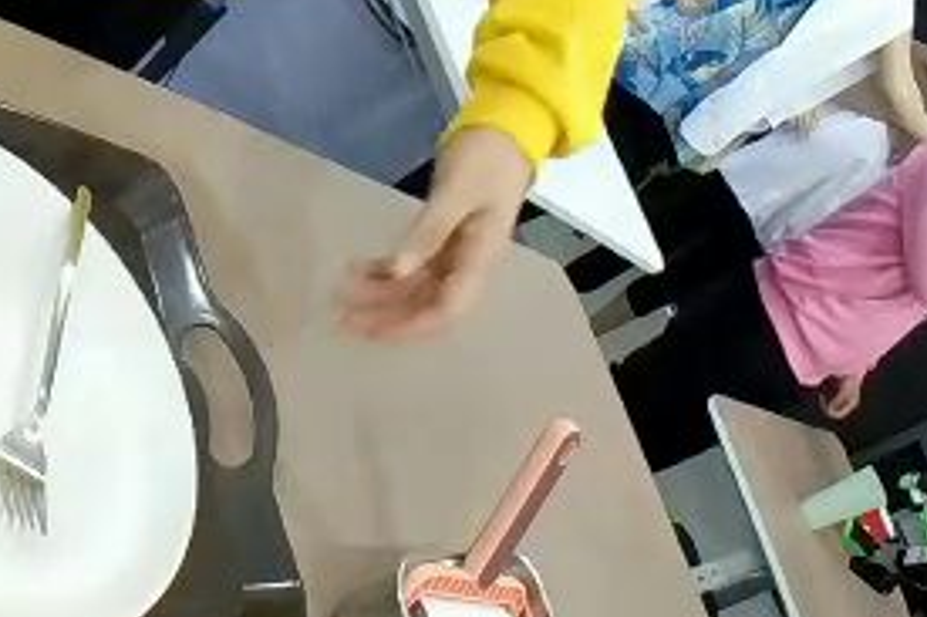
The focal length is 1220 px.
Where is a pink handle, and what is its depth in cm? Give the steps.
Pixel: (524, 497)
Endpoints: (475, 577), (575, 421)
Span in the image = sqrt((575 - 475)**2 + (577 - 421)**2) = 185 px
Real span ~ 10.7 cm
Depth = focal length * real span / span in the image = 1220 * 10.7 / 185 = 70.6 cm
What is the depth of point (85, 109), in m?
0.686
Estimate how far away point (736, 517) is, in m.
2.474
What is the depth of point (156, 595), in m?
0.527
